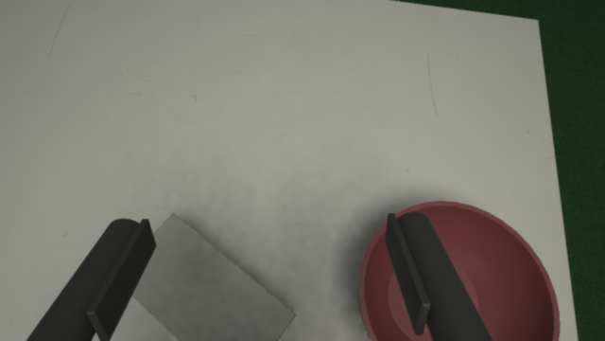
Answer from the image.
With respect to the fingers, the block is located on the left.
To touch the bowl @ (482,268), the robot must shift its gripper 0.125 m right, 0.092 m down and 0.070 m forward.
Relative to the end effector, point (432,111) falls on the right.
